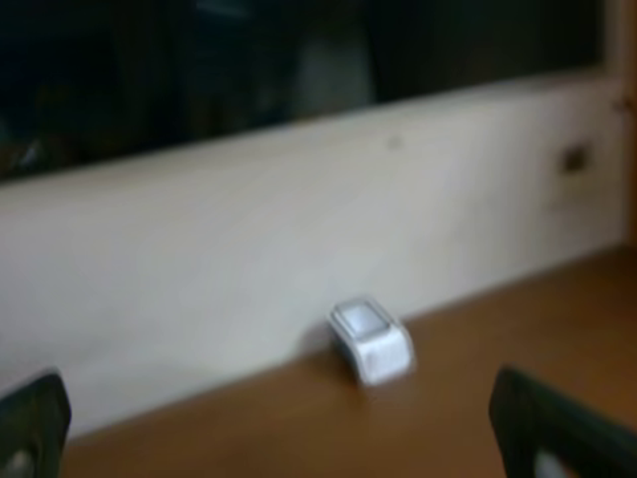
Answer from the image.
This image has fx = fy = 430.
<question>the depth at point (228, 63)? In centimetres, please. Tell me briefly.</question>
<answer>Close to 62.9 centimeters.</answer>
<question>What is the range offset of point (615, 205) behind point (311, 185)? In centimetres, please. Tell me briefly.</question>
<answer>By about 30.7 centimeters.</answer>
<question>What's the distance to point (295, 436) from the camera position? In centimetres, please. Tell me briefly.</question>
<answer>58.1 centimeters or so.</answer>
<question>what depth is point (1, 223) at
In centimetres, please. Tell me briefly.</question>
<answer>It's roughly 54.9 centimeters from the lens.</answer>
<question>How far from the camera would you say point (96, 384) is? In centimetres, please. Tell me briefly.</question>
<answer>Maybe 63.8 centimeters.</answer>
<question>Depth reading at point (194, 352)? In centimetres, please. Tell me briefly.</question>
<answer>69.2 centimeters, roughly.</answer>
